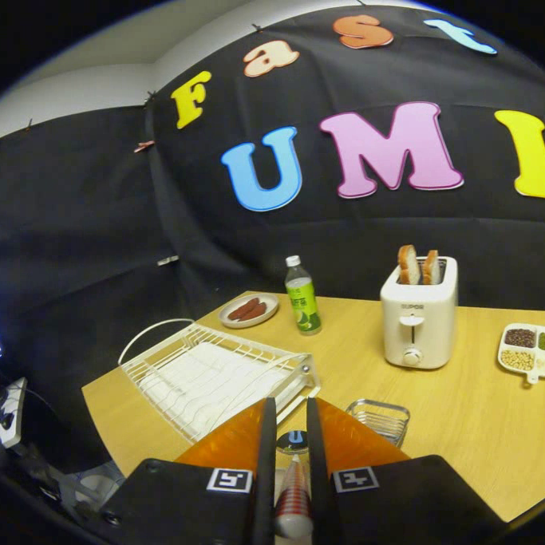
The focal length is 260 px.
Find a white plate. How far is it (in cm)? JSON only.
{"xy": [268, 298], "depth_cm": 87.6}
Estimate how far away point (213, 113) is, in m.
0.732
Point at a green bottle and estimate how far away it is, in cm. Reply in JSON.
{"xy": [297, 282], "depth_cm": 57.0}
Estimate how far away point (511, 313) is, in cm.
45.3
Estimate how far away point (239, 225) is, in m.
0.937
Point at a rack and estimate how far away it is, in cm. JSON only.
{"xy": [208, 372], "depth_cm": 53.4}
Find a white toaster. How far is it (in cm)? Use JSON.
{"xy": [417, 306], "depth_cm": 35.6}
